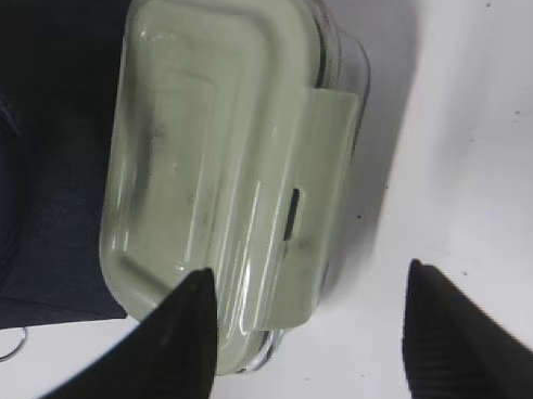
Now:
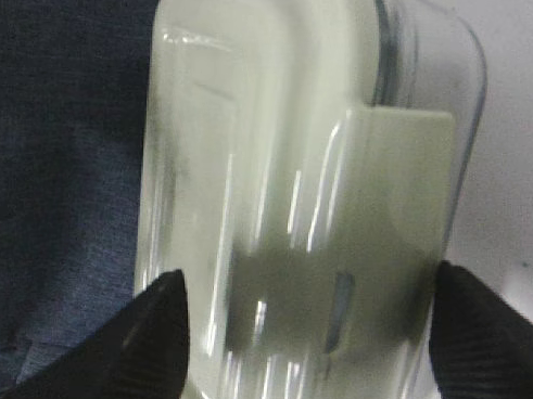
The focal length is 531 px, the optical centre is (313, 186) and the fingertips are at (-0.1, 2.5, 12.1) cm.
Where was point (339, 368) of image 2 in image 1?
[291, 250]
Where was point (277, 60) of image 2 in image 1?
[253, 58]
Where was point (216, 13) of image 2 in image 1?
[196, 20]
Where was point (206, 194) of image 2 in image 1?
[184, 149]
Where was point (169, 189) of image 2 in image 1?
[144, 147]
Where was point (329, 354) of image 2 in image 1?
[286, 241]
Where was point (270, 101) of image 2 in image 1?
[248, 84]
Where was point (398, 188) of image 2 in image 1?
[328, 138]
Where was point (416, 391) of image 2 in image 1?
[326, 283]
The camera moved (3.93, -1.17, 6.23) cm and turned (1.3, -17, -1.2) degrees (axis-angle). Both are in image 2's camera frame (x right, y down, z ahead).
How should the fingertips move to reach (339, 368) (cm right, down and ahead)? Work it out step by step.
In image 1: (291, 250)
Lens distortion: small
Without the rotation = (291, 250) rotated by (-1.3, 17, 1.2) degrees = (450, 266)
Parallax in x = 450 - 339 = 111 px
Pixels from centre = 450 - 313 = 137 px
Depth = (focal length · move right - pixels from centre · move ahead) / parallax = (531 · 3.93 - 137 · 6.23) / 111 = (2086.83 - 853.51) / 111 = 1233.32 / 111 = 11.1 cm
Right of the camera = (x - centre x) · depth / focal length = (339 - 313) · 11.1 / 531 = 0.5 cm
Down from the camera = (y - centre y) · depth / focal length = (368 - 186) · 11.1 / 531 = 3.8 cm
From the fingertips = (right, down, depth) - fingertips = (0.5, 3.8, 11.1) - (-0.1, 2.5, 12.1) = (0.6, 1.3, -1.0) cm
If I closed now, would that point be between the fingertips? yes
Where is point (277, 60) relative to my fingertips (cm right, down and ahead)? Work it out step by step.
In image 1: (253, 58)
Lens distortion: small
Without the rotation = (253, 58) rotated by (-1.3, 17, 1.2) degrees = (414, 70)
Parallax in x = 414 - 277 = 137 px
Pixels from centre = 414 - 313 = 101 px
Depth = (focal length · move right - pixels from centre · move ahead) / parallax = (531 · 3.93 - 101 · 6.23) / 137 = (2086.83 - 629.23) / 137 = 1457.6 / 137 = 10.6 cm
Right of the camera = (x - centre x) · depth / focal length = (277 - 313) · 10.6 / 531 = -0.7 cm
Down from the camera = (y - centre y) · depth / focal length = (60 - 186) · 10.6 / 531 = -2.5 cm
From the fingertips = (right, down, depth) - fingertips = (-0.7, -2.5, 10.6) - (-0.1, 2.5, 12.1) = (-0.6, -5.0, -1.5) cm
If I closed now, would that point be between the fingertips? no
